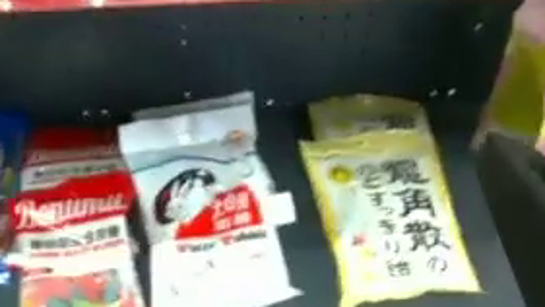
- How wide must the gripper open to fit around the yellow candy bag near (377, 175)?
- 12.9 cm
